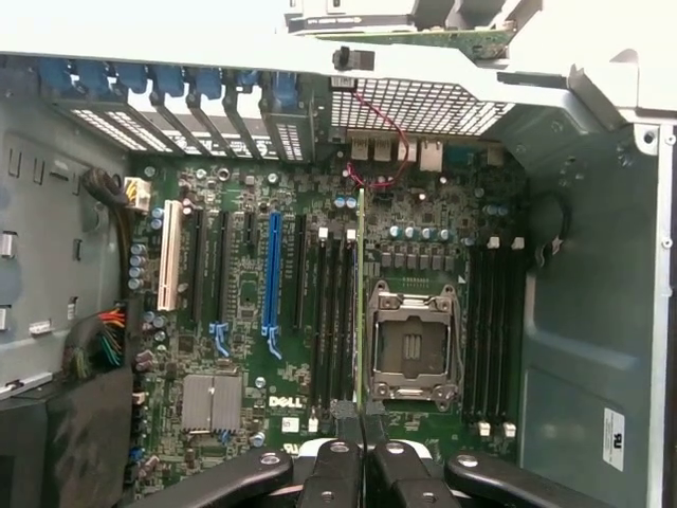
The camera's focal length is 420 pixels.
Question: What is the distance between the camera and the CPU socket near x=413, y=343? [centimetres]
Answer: 33.8cm

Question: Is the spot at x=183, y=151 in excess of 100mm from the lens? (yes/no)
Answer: Yes

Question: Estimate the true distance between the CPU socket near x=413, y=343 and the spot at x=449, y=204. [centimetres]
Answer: 11.8cm

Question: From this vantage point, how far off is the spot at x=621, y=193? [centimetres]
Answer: 23.1cm

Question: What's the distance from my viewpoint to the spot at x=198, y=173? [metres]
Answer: 0.339m

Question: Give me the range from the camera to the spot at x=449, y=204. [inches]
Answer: 13.6in

